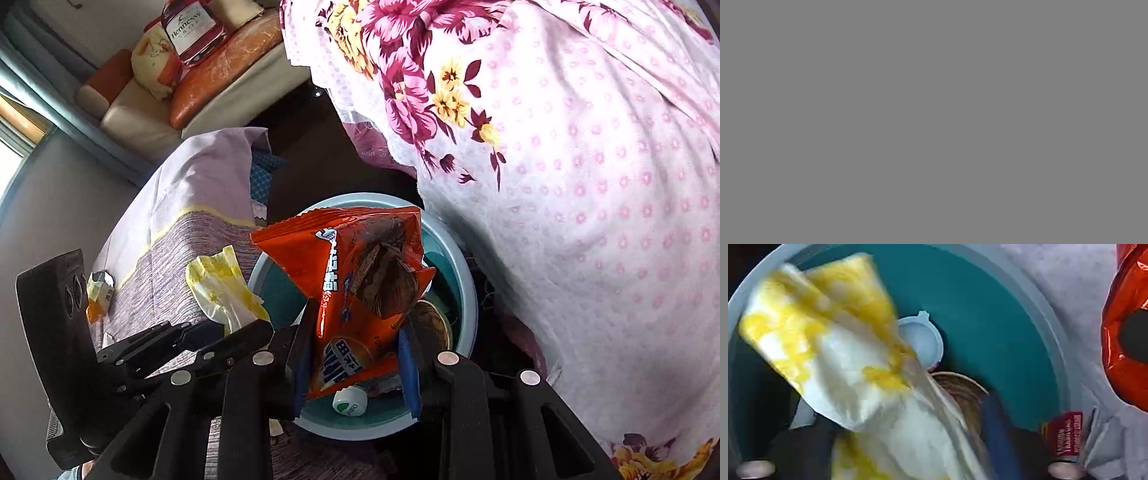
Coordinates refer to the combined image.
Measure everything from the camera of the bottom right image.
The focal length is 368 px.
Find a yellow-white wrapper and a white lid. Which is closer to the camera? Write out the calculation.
Yellow-white wrapper: at (870, 375), depth ≈ 11.1 cm
White lid: at (921, 336), depth ≈ 32.8 cm
Comparison: 11.1 < 32.8
Answer: yellow-white wrapper
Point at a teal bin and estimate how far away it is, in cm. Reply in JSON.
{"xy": [1008, 304], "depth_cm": 26.8}
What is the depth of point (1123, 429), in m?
0.288
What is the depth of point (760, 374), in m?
0.219
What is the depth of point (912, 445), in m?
0.110
